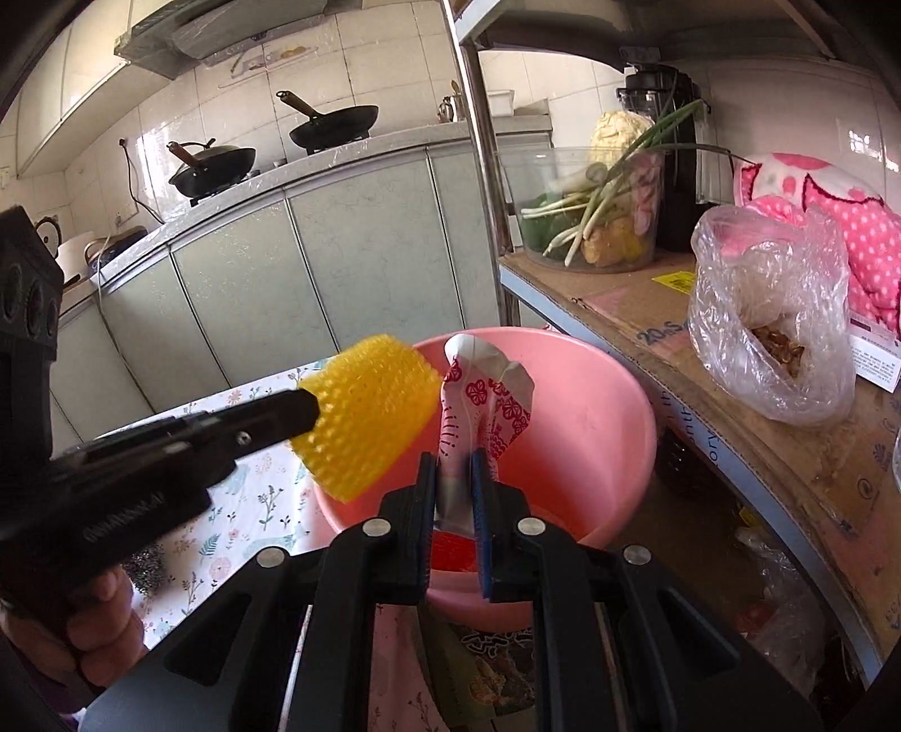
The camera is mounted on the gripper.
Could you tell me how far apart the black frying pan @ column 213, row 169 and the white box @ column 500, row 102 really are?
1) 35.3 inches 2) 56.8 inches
1
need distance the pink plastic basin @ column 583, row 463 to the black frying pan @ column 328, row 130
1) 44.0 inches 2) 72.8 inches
1
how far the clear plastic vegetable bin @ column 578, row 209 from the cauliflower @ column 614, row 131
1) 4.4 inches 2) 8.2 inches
1
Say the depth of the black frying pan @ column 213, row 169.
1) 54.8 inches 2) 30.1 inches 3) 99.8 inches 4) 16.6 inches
2
